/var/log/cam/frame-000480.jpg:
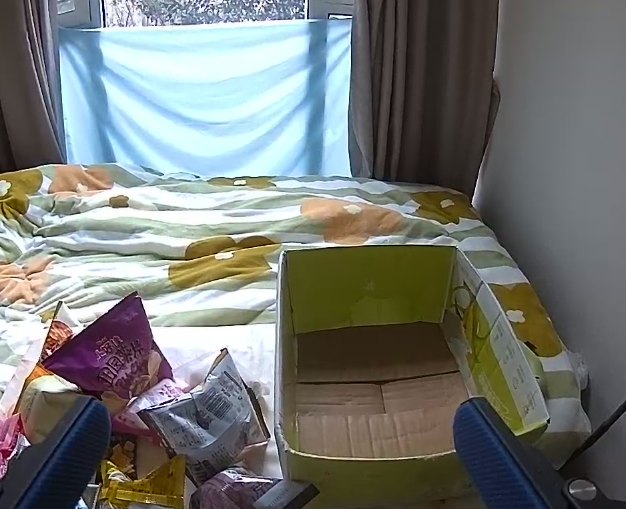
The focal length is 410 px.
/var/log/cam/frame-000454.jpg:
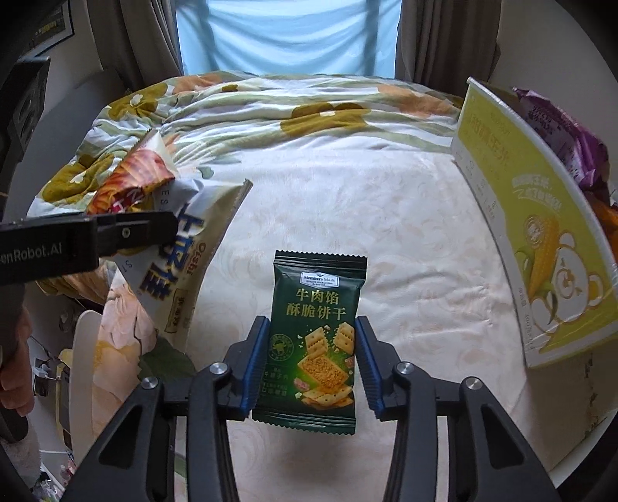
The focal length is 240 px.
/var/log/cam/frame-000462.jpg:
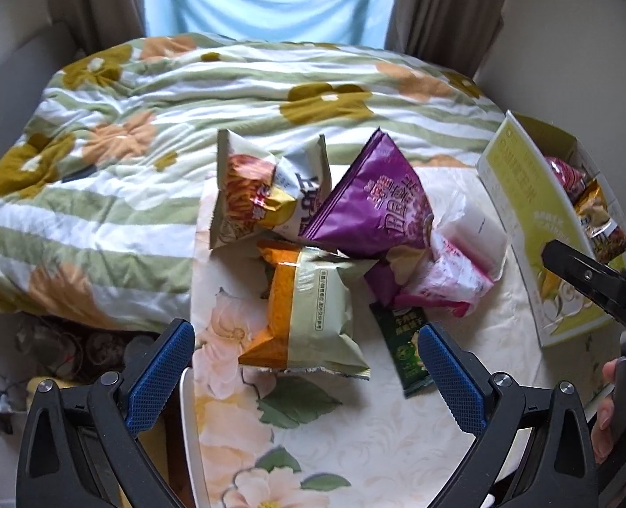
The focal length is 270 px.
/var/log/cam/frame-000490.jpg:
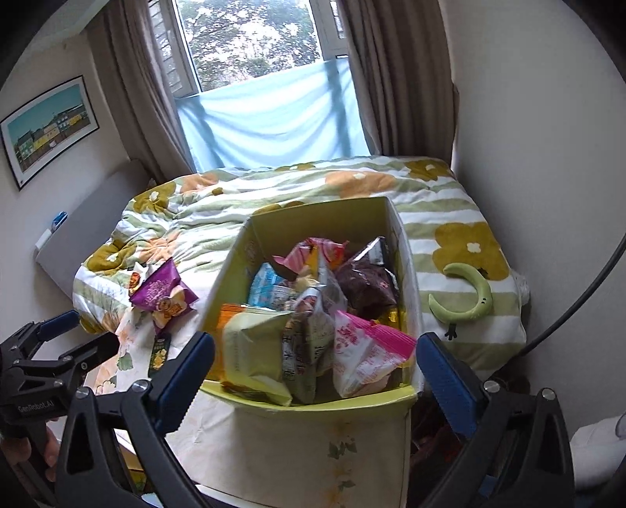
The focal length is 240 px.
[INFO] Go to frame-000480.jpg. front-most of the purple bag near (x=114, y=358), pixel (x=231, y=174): the purple bag near (x=114, y=358)
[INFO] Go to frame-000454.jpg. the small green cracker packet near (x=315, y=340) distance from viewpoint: 10.6 cm
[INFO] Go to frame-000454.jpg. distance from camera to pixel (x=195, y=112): 68.2 cm
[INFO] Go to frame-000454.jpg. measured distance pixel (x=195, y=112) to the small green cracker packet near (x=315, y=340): 94.1 cm
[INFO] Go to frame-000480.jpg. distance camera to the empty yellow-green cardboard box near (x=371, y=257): 54.8 cm
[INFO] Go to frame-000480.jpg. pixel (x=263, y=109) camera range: 160.7 cm
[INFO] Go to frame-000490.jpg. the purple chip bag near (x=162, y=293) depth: 39.9 cm
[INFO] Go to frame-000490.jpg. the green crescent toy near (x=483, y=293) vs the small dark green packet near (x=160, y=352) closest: the small dark green packet
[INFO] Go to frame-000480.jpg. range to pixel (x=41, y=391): 35.8 cm
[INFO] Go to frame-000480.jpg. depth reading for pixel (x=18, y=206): 109.8 cm
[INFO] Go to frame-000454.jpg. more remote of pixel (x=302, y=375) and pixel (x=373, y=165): pixel (x=373, y=165)
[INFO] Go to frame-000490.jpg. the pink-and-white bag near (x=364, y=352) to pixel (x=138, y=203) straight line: 150.3 cm
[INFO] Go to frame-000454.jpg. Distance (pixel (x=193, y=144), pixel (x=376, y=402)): 78.2 cm
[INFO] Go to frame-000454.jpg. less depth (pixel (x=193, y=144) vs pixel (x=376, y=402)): pixel (x=376, y=402)
